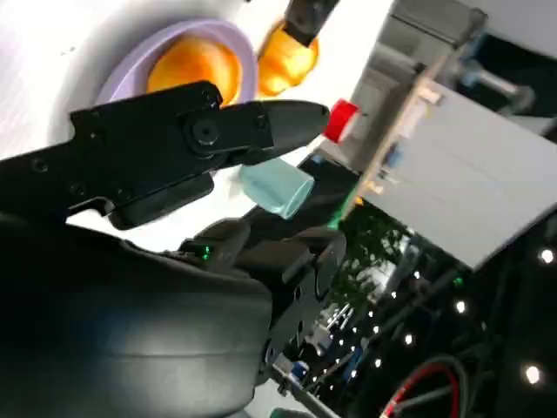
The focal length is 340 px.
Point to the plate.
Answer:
(124, 71)

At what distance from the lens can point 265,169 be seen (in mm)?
554

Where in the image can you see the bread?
(196, 63)
